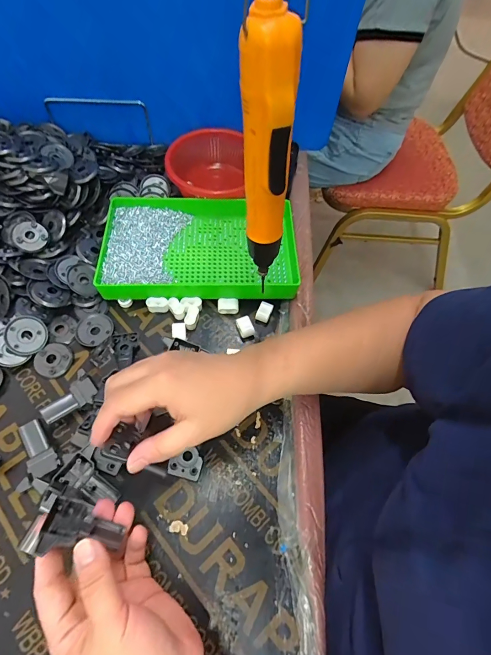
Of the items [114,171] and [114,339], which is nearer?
[114,339]

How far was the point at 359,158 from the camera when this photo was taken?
91.3 centimetres

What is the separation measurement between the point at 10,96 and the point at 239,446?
0.65 metres

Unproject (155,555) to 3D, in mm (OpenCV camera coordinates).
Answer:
(-82, 208, 328)

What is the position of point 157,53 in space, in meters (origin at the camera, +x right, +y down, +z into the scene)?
(-0.121, -0.373, 0.491)

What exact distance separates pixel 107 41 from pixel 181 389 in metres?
0.52

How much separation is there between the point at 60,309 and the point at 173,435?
253mm

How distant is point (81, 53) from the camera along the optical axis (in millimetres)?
526

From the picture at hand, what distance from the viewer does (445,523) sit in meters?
0.20

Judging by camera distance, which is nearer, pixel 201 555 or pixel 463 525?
pixel 463 525

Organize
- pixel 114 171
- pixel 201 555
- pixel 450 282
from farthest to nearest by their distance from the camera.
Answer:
pixel 450 282 → pixel 114 171 → pixel 201 555

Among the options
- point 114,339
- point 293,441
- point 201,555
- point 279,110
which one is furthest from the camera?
point 114,339

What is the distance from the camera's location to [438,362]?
28.3 centimetres

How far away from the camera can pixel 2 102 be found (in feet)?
1.90

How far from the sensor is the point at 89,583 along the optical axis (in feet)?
0.80

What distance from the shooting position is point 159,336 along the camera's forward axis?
0.43 meters

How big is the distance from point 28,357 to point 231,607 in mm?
328

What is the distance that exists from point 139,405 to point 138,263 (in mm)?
236

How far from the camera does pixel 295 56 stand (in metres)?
0.20

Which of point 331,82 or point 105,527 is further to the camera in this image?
point 331,82

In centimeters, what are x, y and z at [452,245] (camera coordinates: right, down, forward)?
(85.0, -33.4, 147.5)

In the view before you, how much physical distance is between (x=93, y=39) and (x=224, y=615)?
70.8 centimetres

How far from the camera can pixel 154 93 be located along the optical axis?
55.3 centimetres
